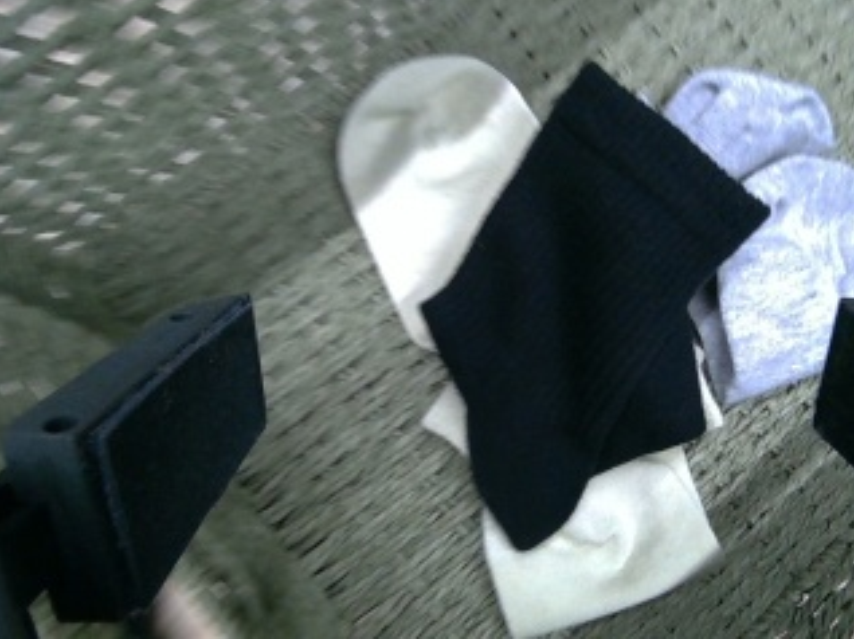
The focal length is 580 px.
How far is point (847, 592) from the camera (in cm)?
21.5
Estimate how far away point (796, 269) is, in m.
0.200
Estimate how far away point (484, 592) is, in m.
0.206
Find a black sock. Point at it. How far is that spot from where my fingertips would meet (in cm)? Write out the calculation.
Where the fingertips would meet: pixel (552, 350), depth ≈ 11.2 cm
Black sock: pixel (619, 218), depth ≈ 17.0 cm
Ahead = object depth − fingertip depth = 17.0 − 11.2 = 5.8 cm
Right of the fingertips ≈ 2.5 cm
Down from the fingertips ≈ -3.5 cm
Total distance = √(ahead² + right² + down²) = √(5.8² + 2.5² + (-3.5)²) = 7.2 cm
